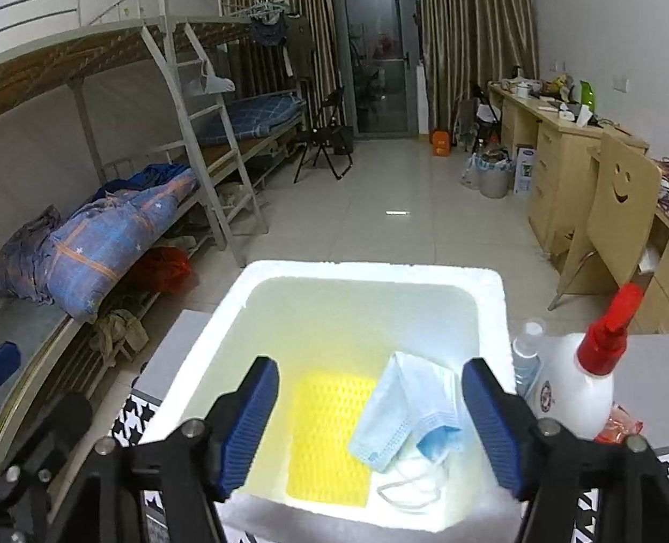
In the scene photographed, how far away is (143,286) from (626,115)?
2923 millimetres

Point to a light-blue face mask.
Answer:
[412,418]

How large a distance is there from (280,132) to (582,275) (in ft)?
8.61

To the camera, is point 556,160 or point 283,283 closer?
point 283,283

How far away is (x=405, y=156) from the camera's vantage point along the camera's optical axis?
9.890 feet

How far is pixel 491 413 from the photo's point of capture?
3.12 inches

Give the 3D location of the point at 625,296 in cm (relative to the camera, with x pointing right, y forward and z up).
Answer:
(13.7, 11.0, -1.1)

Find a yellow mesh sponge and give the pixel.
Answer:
(328, 438)

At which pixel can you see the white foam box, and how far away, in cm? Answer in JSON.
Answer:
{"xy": [495, 311], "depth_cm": 16.9}

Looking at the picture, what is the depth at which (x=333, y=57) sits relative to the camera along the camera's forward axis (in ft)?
9.71

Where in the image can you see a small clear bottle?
(527,350)

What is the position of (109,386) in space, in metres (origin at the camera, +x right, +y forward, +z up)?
(-1.128, 1.267, -0.551)

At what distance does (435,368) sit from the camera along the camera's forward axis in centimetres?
22.2

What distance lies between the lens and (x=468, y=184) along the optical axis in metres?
2.33

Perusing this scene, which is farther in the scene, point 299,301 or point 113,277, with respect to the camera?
point 113,277

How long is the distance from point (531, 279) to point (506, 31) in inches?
106.19

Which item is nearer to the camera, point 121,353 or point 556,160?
point 556,160

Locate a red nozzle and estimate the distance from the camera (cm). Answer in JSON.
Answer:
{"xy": [602, 347], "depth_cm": 12.9}

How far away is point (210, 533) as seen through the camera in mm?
43

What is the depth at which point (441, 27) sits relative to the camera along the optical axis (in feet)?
8.11

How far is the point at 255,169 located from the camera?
2878 mm

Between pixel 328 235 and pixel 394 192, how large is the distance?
0.71 metres
